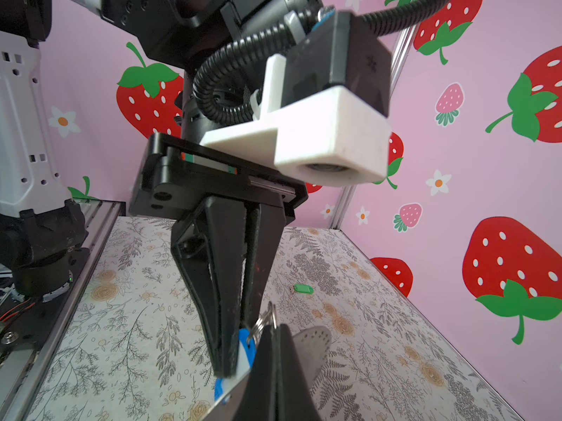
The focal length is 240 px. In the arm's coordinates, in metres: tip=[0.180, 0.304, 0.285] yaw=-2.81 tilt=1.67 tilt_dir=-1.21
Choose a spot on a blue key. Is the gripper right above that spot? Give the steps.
Blue key: at (244, 344)
Spot straight below the gripper: (274, 339)
Offset right in the picture ≈ -0.007 m
Offset up in the picture ≈ 0.015 m, after correcting for the viewing angle (in raw pixels, the point is below the landing spot)
Picture right, in the arm's axes = (cos(yaw), sin(yaw)) = (cos(-2.81), sin(-2.81)) = (-0.946, -0.326)
Picture up, in the arm's axes = (-sin(yaw), cos(yaw)) = (0.326, -0.946)
Move = offset right * picture right + offset up * picture up = -0.007 * (-0.946, -0.326) + 0.015 * (0.326, -0.946) = (0.012, -0.012) m
New position = tip + move = (0.180, 0.304) + (0.012, -0.012) = (0.192, 0.292) m
Length of the move = sqrt(0.012^2 + (-0.012)^2) = 0.017 m
Lined up (within 0.02 m)? 0.017 < 0.02, so yes
